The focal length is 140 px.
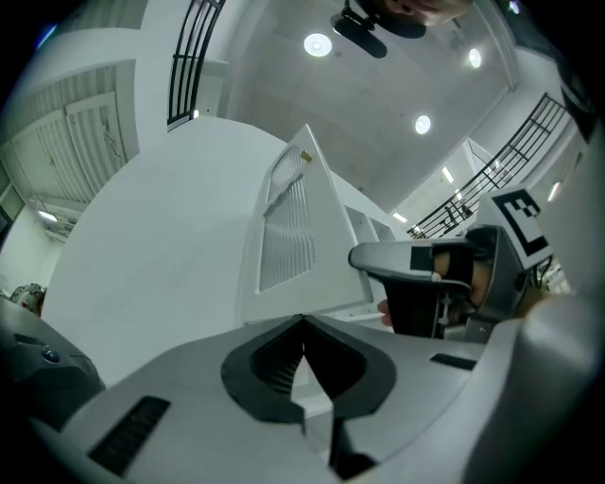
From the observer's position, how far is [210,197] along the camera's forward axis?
0.725 metres

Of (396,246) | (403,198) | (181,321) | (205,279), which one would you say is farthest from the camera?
(403,198)

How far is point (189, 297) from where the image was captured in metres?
0.443

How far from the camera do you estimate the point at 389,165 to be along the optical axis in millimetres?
4166

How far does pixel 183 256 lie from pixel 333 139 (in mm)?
4893

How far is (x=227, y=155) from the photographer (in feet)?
3.404

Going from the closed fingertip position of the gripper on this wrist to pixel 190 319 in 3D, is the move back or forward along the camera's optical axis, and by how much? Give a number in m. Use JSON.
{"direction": "forward", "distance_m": 0.295}

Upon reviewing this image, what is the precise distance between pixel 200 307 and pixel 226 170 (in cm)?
92.7

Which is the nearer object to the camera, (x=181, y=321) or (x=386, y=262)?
(x=386, y=262)

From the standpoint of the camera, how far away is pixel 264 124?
3431 mm

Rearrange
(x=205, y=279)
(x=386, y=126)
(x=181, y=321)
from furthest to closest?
(x=386, y=126) > (x=205, y=279) > (x=181, y=321)

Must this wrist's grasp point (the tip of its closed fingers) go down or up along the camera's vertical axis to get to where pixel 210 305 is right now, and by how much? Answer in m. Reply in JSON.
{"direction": "down", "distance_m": 0.188}

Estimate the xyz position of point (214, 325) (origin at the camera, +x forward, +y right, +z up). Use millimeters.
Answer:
(431, -323, -306)

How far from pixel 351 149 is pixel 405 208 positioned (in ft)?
10.165

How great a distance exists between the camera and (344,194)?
1570 millimetres

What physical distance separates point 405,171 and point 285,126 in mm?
4316

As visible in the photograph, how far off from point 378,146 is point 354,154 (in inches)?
34.12

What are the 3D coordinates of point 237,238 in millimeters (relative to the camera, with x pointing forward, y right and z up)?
(666, -316, 19)

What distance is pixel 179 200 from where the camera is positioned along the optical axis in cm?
62.7

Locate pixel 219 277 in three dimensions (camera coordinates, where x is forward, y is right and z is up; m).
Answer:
(0.535, -0.341, -0.145)

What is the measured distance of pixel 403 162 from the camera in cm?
395.6

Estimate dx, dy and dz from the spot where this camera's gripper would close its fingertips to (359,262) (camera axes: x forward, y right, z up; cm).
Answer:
(1.7, 4.6, 3.5)

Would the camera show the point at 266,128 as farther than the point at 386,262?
Yes

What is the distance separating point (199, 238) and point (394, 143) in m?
5.602

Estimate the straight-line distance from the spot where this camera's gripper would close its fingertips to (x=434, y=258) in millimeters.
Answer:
98

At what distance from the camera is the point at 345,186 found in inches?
68.74
